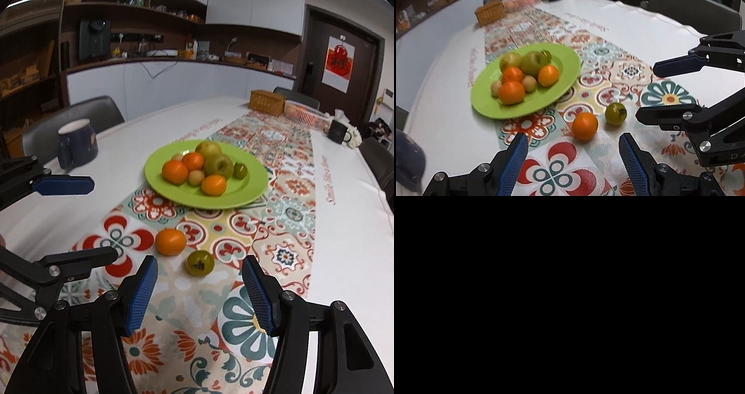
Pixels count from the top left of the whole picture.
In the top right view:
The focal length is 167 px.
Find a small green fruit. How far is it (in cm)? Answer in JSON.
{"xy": [615, 113], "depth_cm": 19.6}
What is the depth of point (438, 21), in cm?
126.8
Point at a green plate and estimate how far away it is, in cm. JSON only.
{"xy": [567, 68], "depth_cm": 29.3}
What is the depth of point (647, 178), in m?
0.070
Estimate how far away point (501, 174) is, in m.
0.074
